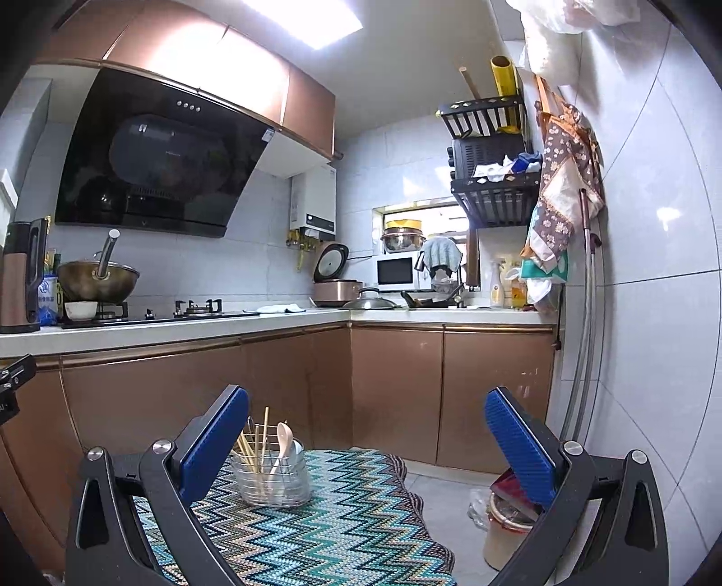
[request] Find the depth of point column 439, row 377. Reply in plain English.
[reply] Maybe 1112 mm.
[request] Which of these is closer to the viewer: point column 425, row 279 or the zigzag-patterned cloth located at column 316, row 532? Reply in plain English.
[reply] It's the zigzag-patterned cloth located at column 316, row 532.
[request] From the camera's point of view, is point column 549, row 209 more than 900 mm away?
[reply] no
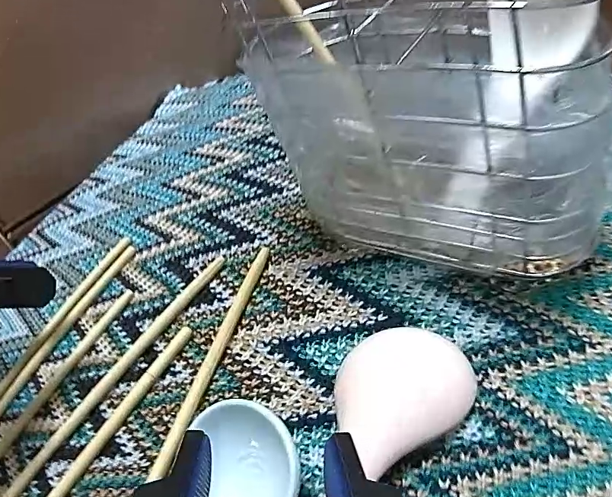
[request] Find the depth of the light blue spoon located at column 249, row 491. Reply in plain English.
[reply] Maybe 134 mm.
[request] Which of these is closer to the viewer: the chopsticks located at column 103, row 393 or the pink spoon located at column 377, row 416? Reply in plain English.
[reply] It's the pink spoon.
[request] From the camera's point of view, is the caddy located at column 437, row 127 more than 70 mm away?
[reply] yes
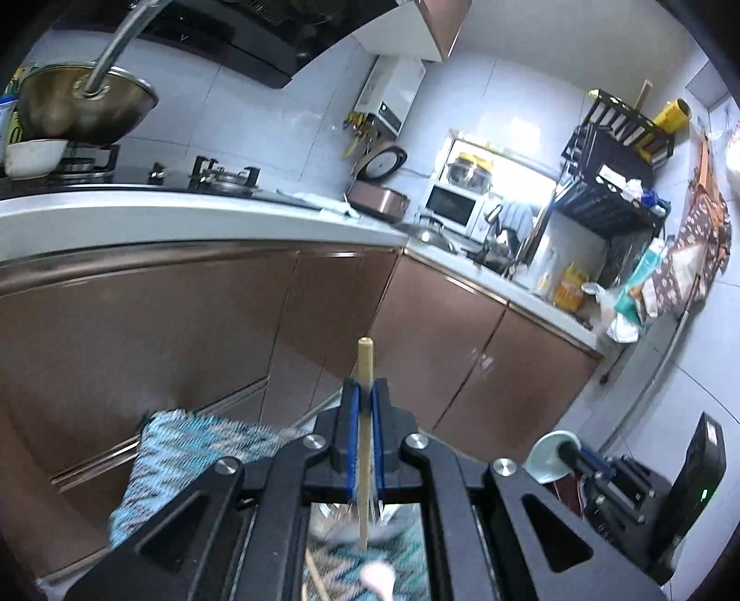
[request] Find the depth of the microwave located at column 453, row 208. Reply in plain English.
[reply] Maybe 1436 mm.
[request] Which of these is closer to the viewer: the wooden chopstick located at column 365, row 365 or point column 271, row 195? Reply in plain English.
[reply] It's the wooden chopstick located at column 365, row 365.
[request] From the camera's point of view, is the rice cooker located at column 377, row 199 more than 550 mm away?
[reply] yes
